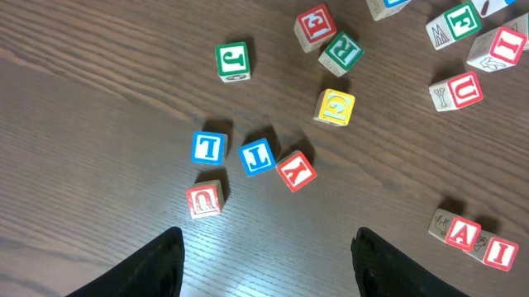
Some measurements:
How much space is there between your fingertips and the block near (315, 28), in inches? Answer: 8.8 inches
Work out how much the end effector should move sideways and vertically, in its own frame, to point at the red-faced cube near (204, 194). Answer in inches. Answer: left: 2.4 inches and down: 3.4 inches
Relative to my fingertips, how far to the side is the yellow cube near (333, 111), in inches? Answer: right: 2.6 inches
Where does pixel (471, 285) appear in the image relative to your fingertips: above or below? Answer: below
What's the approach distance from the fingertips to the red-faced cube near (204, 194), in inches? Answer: 5.8 inches
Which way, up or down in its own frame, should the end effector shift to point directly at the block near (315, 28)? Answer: up
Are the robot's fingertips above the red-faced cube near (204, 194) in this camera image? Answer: no
